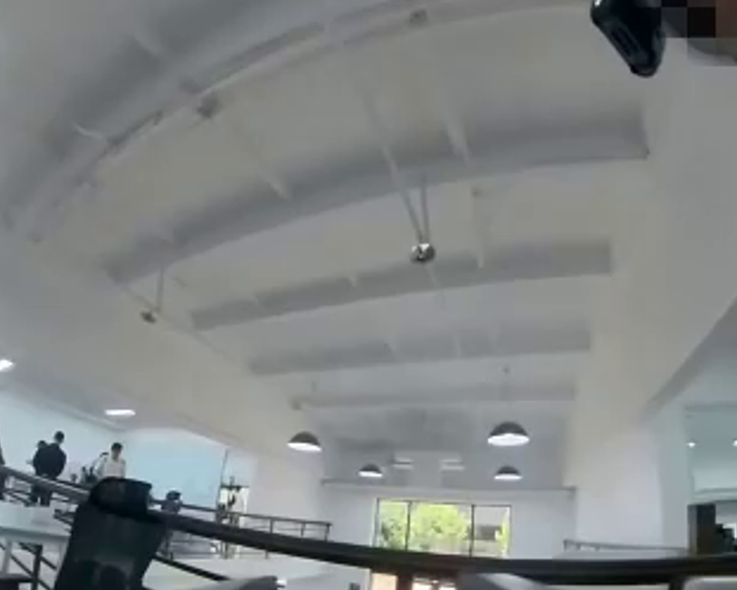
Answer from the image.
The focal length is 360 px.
> What's the depth of the surface at <460, 302> in this frame, in cm?
418 centimetres
> how far away is the surface at <271, 238> from the camera in this shot
[cm]
365 centimetres
> Give me the depth of the surface at <581, 278>. [cm]
357 centimetres
> Kindly provide the distance between the surface at <581, 278> and the surface at <141, 302>. [cm]
529 centimetres
> The surface at <434, 567> further away than the surface at <141, 302>?
No
> What is the true 3D distance from the surface at <157, 238> to the surface at <508, 340>, in cm?
442 centimetres
> Quick one: the surface at <157, 238> or the surface at <508, 340>, which is farther out from the camera?
The surface at <508, 340>
